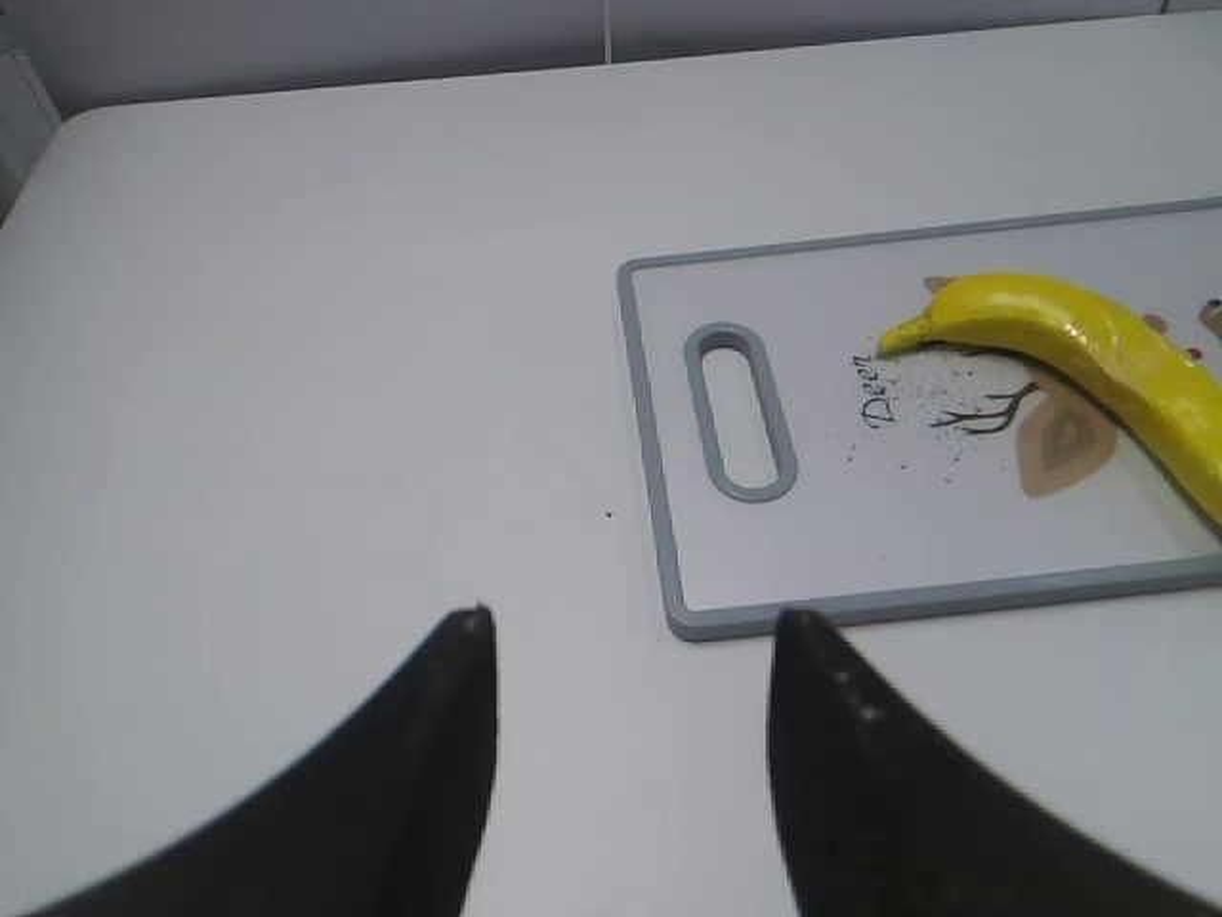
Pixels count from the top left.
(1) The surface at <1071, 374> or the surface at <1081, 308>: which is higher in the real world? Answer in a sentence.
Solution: It's the surface at <1081, 308>.
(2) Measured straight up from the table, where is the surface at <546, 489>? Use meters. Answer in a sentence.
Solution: It's 0.000 m up.
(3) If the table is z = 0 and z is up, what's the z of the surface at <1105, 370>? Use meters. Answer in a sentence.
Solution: Its height is 0.028 m.
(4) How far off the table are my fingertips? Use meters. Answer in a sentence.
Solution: The drop is 0.228 m.
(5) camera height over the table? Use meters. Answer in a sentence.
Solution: The camera is at 0.341 m.
